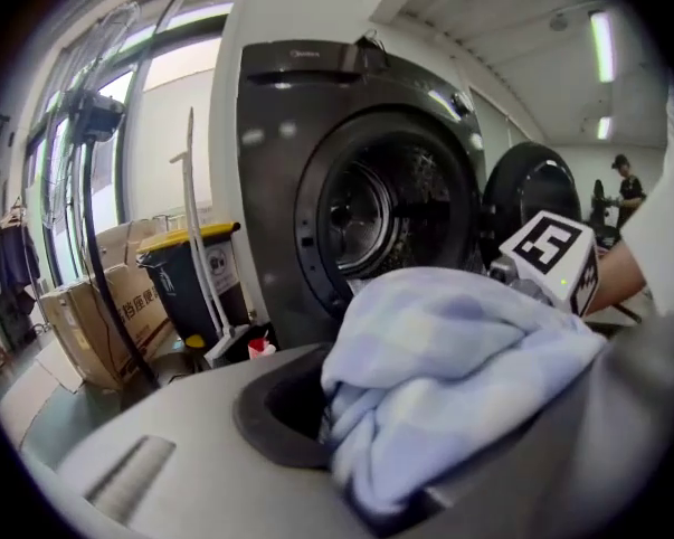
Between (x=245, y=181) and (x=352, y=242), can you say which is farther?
(x=352, y=242)

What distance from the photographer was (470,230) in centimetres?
35.0

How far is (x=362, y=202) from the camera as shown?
71.7cm

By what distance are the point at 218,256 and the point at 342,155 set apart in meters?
0.647

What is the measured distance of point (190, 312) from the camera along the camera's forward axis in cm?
55.7

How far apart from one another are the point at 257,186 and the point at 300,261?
0.386ft

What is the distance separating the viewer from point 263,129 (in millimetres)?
169

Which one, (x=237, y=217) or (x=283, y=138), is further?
(x=237, y=217)

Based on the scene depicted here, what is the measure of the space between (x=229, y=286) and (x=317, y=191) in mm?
669

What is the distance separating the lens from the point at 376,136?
0.221 metres

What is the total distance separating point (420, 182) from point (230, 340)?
2.992 feet

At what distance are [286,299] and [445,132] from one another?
44.0 centimetres

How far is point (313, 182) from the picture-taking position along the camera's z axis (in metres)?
0.215

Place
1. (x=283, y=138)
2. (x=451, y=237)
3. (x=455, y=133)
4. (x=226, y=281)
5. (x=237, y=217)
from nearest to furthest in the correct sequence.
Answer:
(x=283, y=138), (x=455, y=133), (x=451, y=237), (x=226, y=281), (x=237, y=217)

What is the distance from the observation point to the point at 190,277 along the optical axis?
0.498 metres

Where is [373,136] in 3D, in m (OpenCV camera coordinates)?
(0.058, -0.210, 0.220)

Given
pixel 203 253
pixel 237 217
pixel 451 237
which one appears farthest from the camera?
pixel 237 217

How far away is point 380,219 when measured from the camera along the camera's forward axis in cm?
76.7

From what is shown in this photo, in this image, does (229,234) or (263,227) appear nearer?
(263,227)

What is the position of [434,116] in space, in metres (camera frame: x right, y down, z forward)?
(0.184, -0.289, 0.220)

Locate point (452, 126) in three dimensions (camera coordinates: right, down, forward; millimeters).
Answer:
(239, -296, 239)

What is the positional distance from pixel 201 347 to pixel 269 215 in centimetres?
76.4

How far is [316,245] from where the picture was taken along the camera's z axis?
248 millimetres
